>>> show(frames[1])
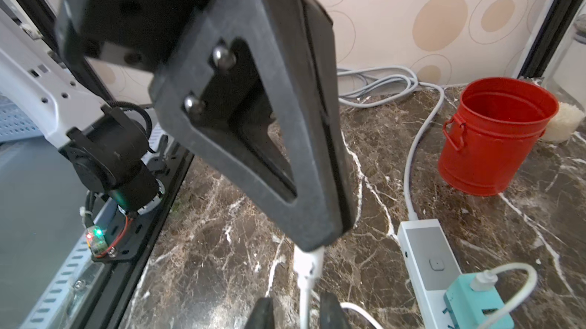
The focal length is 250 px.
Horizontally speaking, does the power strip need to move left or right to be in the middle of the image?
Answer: Left
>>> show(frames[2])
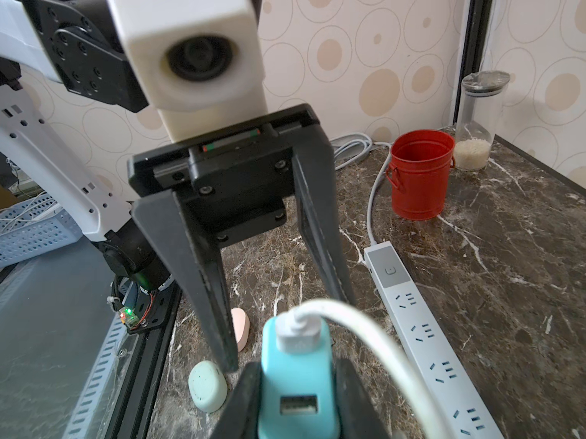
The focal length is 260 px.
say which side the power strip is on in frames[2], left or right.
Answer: Right
